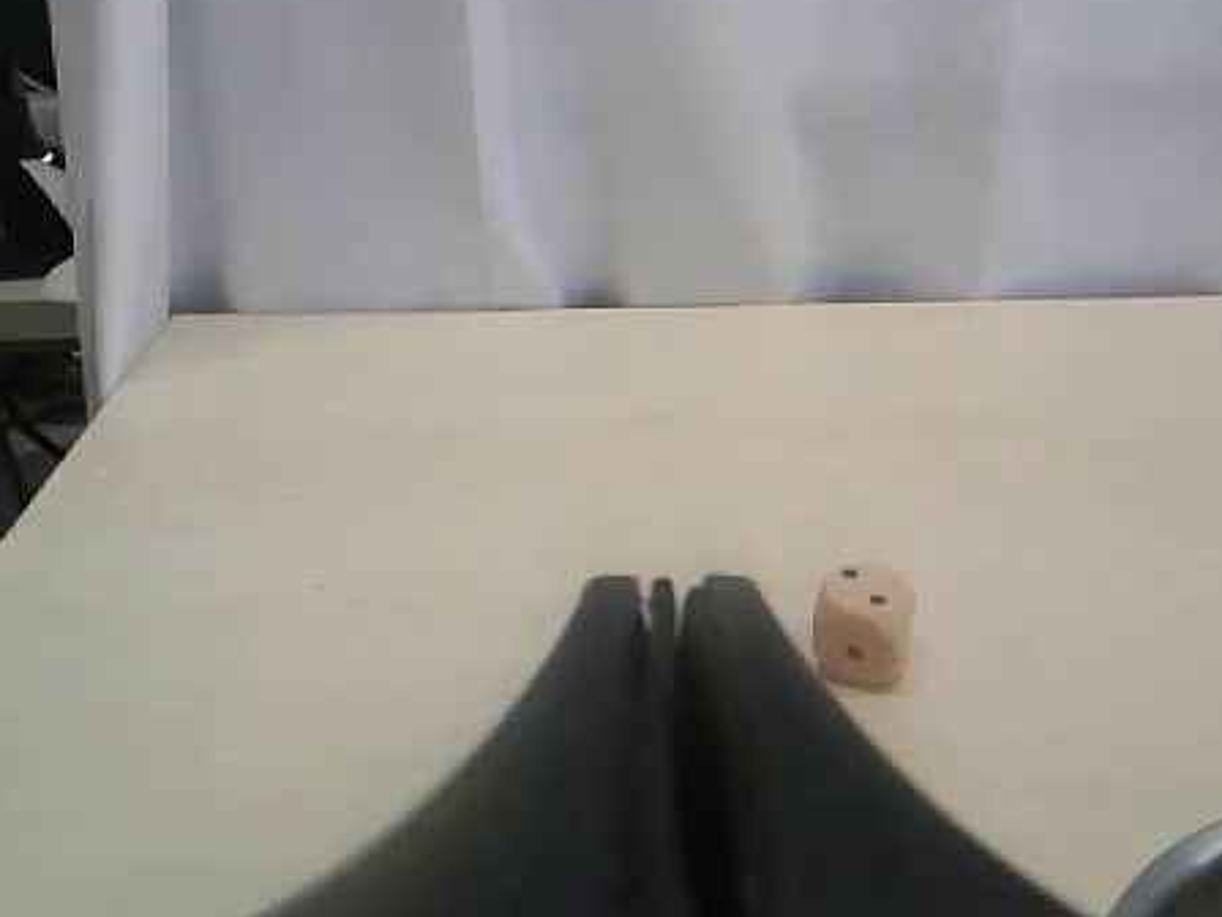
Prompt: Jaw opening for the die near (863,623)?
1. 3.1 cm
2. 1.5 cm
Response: 1

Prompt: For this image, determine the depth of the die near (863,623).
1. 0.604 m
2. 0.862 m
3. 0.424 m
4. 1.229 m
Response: 3

